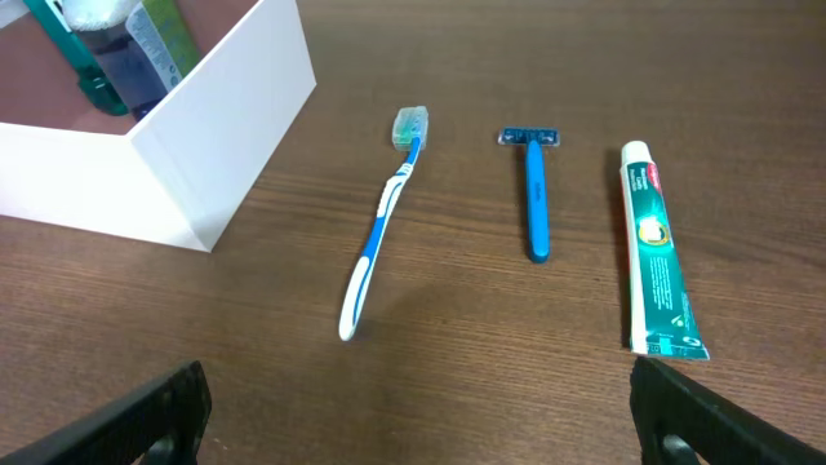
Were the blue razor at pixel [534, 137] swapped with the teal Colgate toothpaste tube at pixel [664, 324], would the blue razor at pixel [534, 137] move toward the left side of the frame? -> no
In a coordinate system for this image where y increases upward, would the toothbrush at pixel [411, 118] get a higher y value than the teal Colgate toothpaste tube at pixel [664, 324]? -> yes
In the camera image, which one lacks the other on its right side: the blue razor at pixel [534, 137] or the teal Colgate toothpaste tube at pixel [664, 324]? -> the teal Colgate toothpaste tube
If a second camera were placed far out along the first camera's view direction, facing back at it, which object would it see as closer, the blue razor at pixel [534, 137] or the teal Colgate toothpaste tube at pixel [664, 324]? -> the blue razor
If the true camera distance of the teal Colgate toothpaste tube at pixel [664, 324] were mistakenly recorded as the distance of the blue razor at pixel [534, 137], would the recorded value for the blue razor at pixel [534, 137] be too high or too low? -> too low
